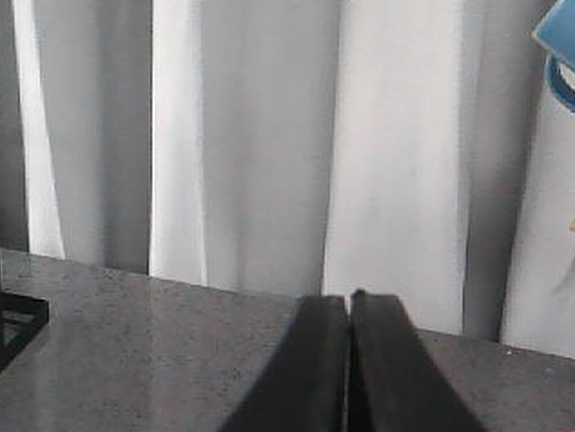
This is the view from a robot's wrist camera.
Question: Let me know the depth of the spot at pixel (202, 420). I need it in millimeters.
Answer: 553 millimeters

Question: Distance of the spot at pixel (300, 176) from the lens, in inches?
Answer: 25.8 inches

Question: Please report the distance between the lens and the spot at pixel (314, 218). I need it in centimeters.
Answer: 66.7 centimeters

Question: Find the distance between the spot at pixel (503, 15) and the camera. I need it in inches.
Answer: 22.0 inches

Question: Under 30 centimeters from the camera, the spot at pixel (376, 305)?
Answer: yes

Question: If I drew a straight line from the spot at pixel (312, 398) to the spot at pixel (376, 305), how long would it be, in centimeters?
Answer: 2.7 centimeters

